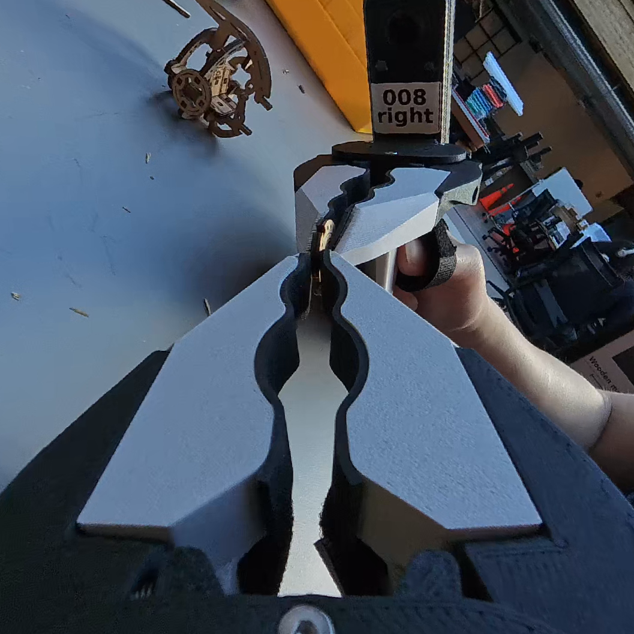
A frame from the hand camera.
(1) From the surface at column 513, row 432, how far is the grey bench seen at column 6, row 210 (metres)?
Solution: The distance is about 0.153 metres.
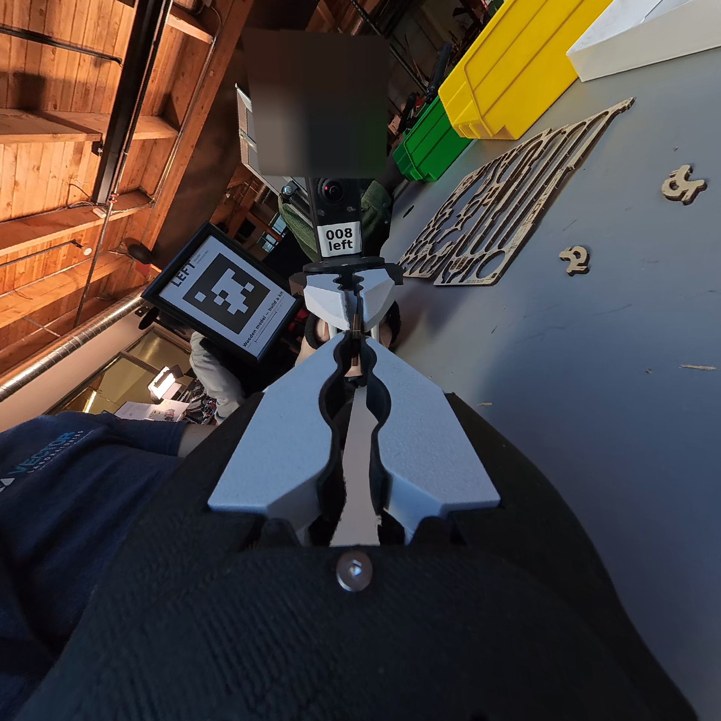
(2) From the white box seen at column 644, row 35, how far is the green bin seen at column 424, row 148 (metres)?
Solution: The distance is about 0.462 metres.
